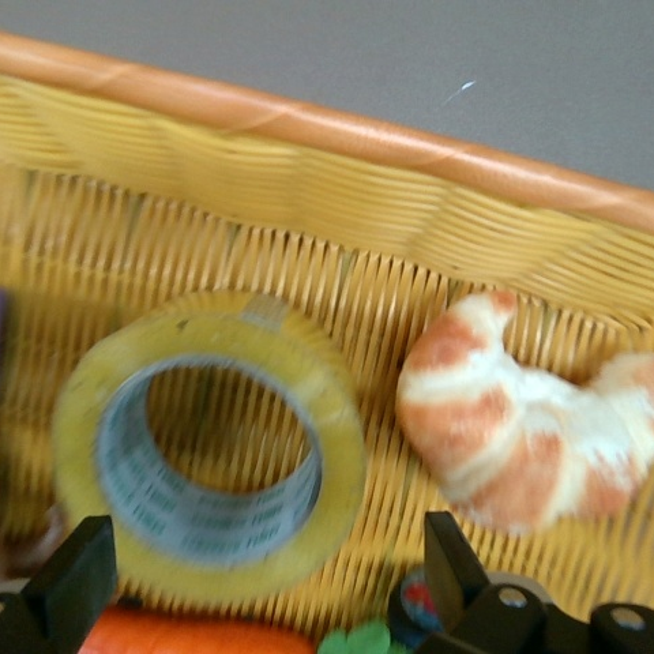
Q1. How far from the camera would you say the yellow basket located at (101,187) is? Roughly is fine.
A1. 0.21 metres

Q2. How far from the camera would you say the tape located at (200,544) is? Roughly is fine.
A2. 0.19 metres

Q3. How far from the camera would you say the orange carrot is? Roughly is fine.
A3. 0.24 metres

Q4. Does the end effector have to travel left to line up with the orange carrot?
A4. yes

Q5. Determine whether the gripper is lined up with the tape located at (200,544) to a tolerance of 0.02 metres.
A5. no

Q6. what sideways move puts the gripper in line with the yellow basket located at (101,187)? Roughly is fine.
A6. left 0.07 metres

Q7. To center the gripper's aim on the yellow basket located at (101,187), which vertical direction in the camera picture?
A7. up

